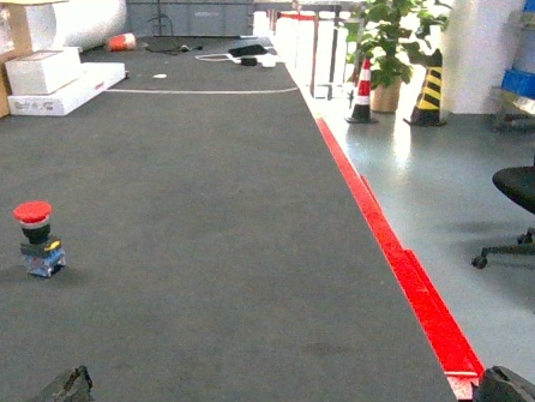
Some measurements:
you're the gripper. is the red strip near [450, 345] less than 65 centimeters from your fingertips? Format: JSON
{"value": true}
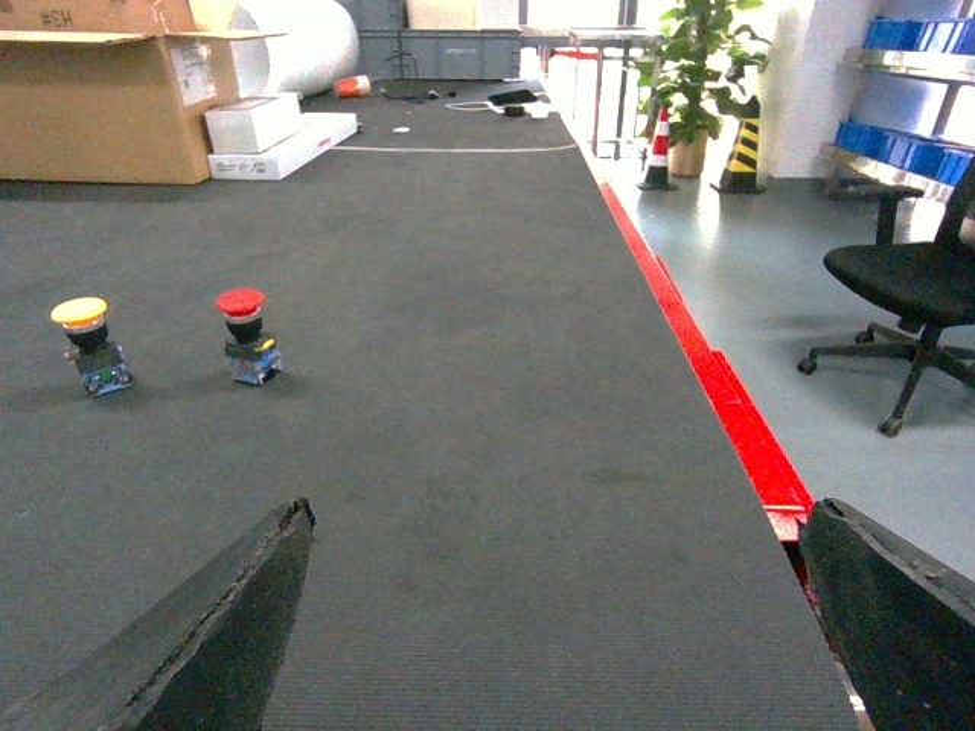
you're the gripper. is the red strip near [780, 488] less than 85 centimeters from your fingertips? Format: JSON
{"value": true}
